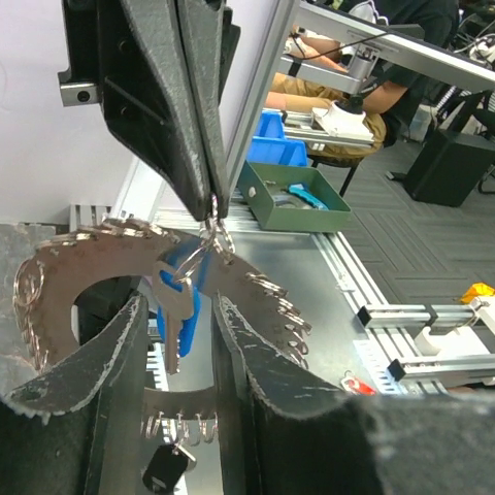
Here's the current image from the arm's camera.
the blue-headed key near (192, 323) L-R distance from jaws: right by 5 millimeters
